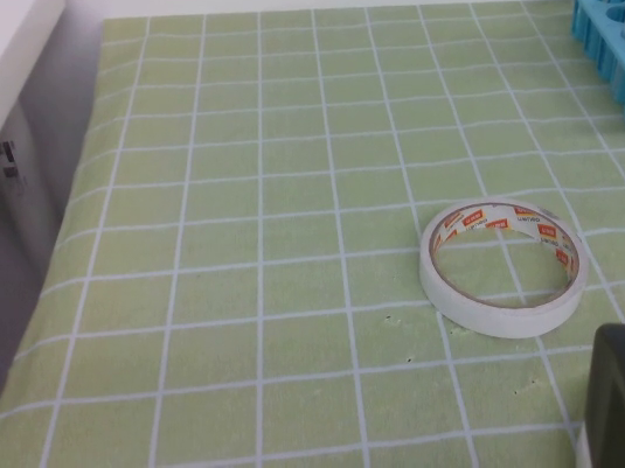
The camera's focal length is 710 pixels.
**Moving sideways, through which edge could the white tape roll leave the frame only after the longer trip: left or right?**
Left

**Looking at a transparency of this image from the side where it reads correctly, is the white tape roll to the left or right?**
Right

